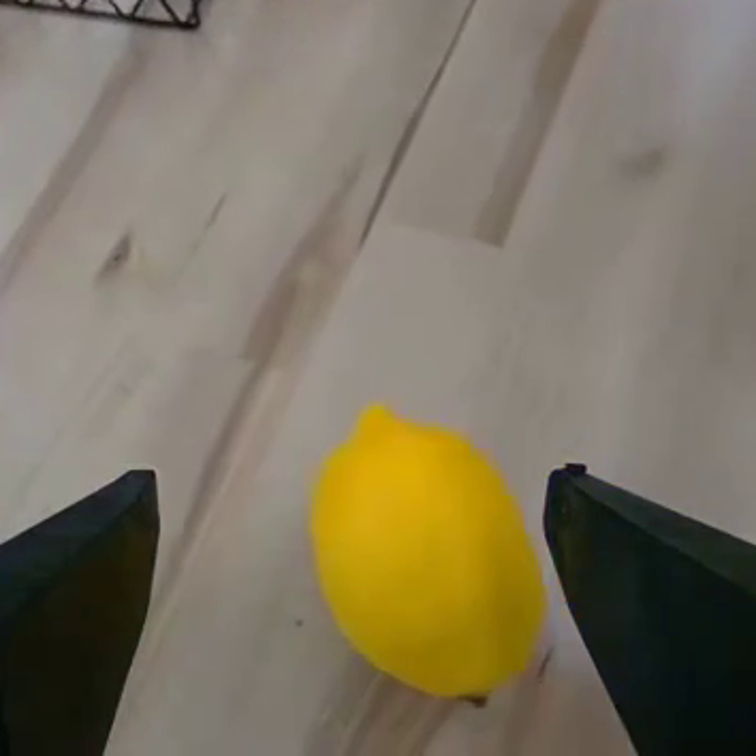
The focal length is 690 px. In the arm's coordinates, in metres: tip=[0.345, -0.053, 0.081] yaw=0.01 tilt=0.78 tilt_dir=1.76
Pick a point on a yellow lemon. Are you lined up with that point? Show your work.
Yellow lemon: at (426, 554)
Going straight down, the gripper lands at: (376, 550)
Offset right in the image ~ 0.011 m
Offset up in the image ~ -0.002 m
Image right, in the arm's axes = (cos(yaw), sin(yaw)) = (cos(0.01), sin(0.01)) = (1.000, 0.010)
Image up, in the arm's axes = (-sin(yaw), cos(yaw)) = (-0.010, 1.000)
Move = offset right * image right + offset up * image up = 0.011 * (1.000, 0.010) + (-0.002) * (-0.010, 1.000) = (0.011, -0.002) m
New position = tip + move = (0.345, -0.053) + (0.011, -0.002) = (0.356, -0.055) m
Length of the move = sqrt(0.011**2 + (-0.002)**2) = 0.011 m
Lined up (within 0.02 m)? 0.011 < 0.02, so yes
